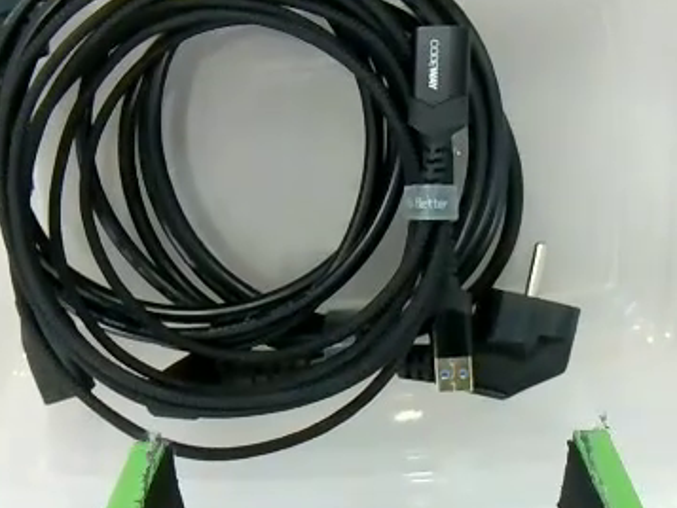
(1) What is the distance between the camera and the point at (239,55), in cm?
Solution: 25.1 cm.
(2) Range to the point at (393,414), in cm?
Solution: 24.1 cm.
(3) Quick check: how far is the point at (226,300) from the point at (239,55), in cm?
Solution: 9.1 cm.
